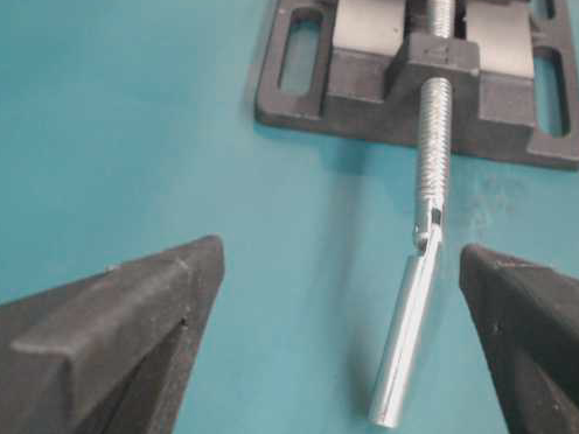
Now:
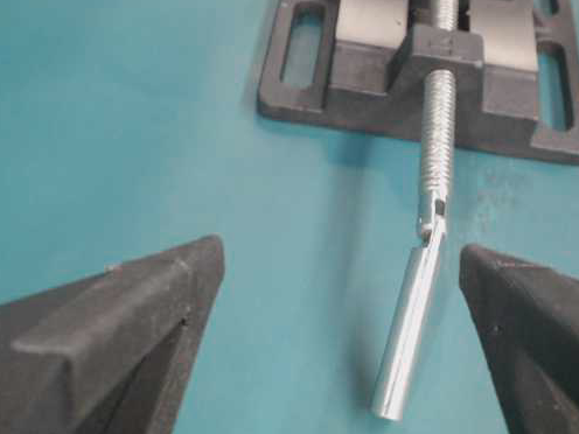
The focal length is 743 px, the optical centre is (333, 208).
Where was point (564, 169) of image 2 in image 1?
[560, 175]
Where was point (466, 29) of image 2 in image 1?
[462, 37]
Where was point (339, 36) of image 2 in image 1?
[336, 43]
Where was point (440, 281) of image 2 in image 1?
[437, 288]
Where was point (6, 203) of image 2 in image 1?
[6, 212]
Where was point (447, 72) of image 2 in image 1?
[443, 80]
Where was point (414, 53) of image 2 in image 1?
[411, 61]
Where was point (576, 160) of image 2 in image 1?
[572, 166]
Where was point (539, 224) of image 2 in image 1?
[536, 230]
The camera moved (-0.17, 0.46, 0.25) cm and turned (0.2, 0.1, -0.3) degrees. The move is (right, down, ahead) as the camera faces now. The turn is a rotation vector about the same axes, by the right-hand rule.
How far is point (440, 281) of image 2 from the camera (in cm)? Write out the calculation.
Match in image 1: (437, 288)
Lens distortion: small
Corrected for the turn = (437, 288) rotated by (-0.2, -0.1, 0.3) degrees = (435, 291)
Disparity in y = 291 - 281 = 10 px
Pixels from centre = 291 - 208 = 83 px
Depth = (focal length × move down - pixels from centre × move ahead) / disparity = (743 × 0.46 - 83 × 0.25) / 10 = (341.78 - 20.75) / 10 = 321.03 / 10 = 32.1 cm
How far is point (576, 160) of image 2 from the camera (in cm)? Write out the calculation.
Match in image 1: (572, 166)
Lens distortion: small
Corrected for the turn = (572, 166) rotated by (-0.2, -0.1, 0.3) degrees = (571, 170)
Disparity in y = 170 - 160 = 10 px
Pixels from centre = 170 - 208 = -38 px
Depth = (focal length × move down - pixels from centre × move ahead) / disparity = (743 × 0.46 - (-38) × 0.25) / 10 = (341.78 - (-9.5)) / 10 = 351.28 / 10 = 35.1 cm
